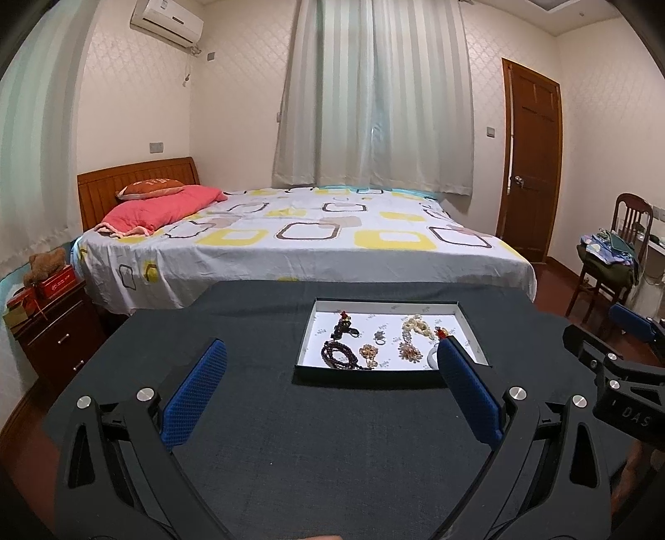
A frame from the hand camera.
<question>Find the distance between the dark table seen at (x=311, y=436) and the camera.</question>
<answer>That's 286 millimeters.</answer>
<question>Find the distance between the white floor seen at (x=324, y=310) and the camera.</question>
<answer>That's 557 millimeters.</answer>
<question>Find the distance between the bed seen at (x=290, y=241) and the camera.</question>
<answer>That's 827 millimeters.</answer>
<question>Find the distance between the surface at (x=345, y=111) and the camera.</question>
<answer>That's 1717 millimeters.</answer>
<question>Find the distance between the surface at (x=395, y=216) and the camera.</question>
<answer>That's 1155 millimeters.</answer>
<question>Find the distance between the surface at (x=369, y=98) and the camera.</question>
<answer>That's 1633 millimeters.</answer>
